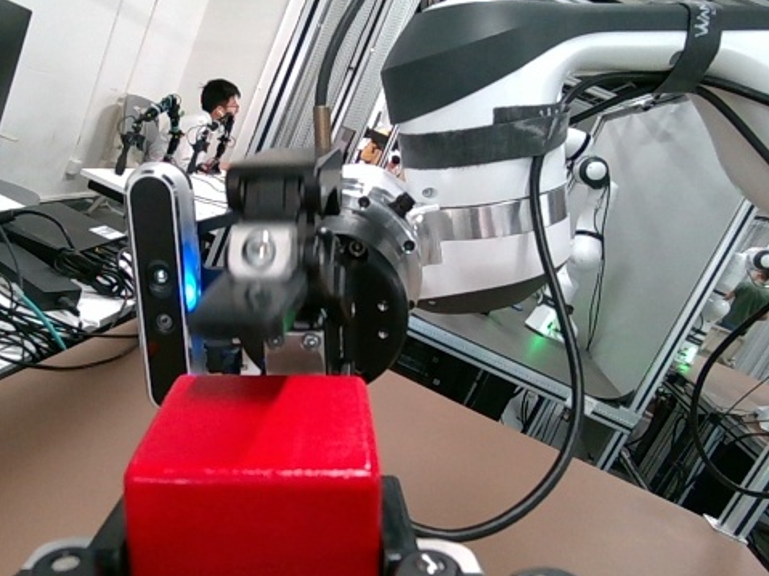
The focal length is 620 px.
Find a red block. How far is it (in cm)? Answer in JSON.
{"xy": [254, 475], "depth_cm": 11.2}
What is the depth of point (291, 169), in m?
0.17
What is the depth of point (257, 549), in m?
0.11
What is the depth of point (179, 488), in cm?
11.2
